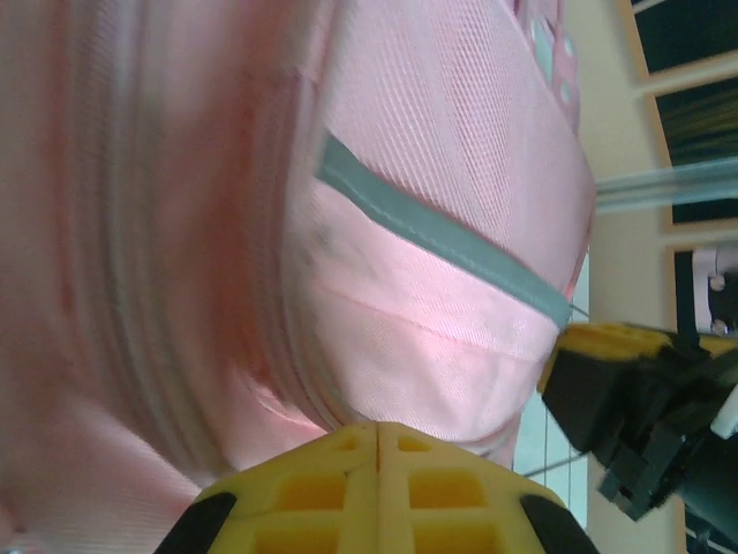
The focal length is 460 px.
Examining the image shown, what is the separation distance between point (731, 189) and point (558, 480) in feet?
1.636

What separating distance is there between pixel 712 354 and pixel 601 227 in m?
0.597

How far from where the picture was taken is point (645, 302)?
2.325 ft

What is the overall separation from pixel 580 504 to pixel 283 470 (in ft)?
2.268

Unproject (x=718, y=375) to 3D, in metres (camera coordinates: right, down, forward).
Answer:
(0.164, 0.045, 0.211)

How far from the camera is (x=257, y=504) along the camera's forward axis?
0.201 ft

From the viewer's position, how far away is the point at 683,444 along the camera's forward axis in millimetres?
184

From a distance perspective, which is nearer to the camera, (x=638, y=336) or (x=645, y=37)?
(x=638, y=336)

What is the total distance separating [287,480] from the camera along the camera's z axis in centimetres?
7.0

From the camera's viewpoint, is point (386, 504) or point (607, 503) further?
point (607, 503)

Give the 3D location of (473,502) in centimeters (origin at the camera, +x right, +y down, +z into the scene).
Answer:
(1.6, 3.4, 7.0)

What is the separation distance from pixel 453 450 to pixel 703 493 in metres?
0.185

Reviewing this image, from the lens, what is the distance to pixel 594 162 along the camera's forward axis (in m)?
0.691

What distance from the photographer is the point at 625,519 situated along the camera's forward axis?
2.164ft

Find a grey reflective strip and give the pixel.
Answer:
[438, 237]

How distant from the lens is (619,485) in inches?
8.35

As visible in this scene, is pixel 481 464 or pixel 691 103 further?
pixel 691 103

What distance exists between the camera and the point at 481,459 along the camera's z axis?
0.243ft
